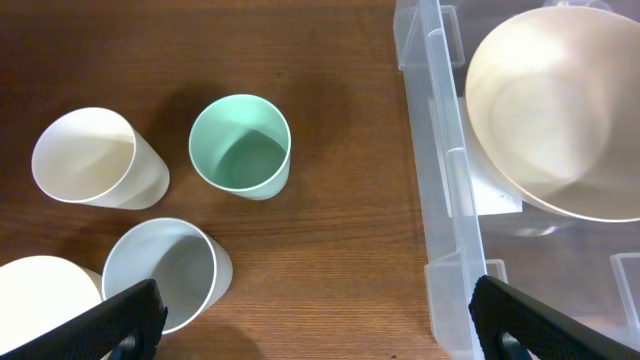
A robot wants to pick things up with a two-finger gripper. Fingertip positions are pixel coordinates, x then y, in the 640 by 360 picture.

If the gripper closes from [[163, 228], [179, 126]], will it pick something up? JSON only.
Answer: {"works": false, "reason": "slips"}

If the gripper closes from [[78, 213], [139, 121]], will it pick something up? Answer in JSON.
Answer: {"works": true}

